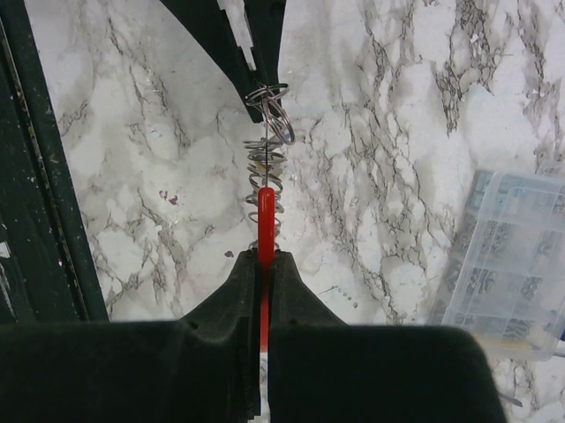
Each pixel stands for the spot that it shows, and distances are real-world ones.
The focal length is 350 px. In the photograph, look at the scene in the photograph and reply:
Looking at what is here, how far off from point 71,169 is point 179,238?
121 millimetres

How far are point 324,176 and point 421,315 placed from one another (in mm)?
207

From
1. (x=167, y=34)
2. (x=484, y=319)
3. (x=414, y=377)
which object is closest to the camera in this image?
(x=414, y=377)

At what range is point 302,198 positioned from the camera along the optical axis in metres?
0.36

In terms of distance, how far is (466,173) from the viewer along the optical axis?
1.194 feet

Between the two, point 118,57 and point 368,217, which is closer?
point 118,57

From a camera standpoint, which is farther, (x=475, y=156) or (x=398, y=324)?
(x=398, y=324)

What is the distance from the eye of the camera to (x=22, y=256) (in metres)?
0.35

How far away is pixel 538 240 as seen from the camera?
13.85 inches

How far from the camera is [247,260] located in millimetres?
129

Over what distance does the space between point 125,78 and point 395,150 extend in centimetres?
26.6

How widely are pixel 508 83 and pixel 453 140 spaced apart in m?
0.07

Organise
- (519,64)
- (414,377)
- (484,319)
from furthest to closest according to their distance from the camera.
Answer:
(484,319)
(519,64)
(414,377)

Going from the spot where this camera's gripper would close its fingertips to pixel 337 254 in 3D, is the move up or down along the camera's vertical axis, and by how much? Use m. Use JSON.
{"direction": "down", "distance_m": 0.024}

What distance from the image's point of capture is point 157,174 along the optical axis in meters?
0.34

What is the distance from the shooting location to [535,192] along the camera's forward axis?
0.33 metres

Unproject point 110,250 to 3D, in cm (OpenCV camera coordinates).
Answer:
(-18.0, 3.8, 35.4)

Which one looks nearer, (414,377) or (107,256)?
(414,377)

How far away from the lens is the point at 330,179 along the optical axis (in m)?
0.35

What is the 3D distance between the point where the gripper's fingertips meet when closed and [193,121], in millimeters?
223

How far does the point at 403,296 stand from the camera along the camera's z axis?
399mm

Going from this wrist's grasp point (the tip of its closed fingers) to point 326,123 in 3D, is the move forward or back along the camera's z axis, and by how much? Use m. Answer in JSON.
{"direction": "forward", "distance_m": 0.189}

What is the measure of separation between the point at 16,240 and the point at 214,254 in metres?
0.20

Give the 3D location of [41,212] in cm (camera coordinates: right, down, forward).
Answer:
(-24.2, -0.1, 34.0)

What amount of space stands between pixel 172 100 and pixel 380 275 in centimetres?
28.3

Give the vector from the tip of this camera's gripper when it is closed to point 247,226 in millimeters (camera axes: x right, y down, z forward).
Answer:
(-33, -7, 210)

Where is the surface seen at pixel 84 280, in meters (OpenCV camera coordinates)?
(-0.214, 0.071, 0.365)
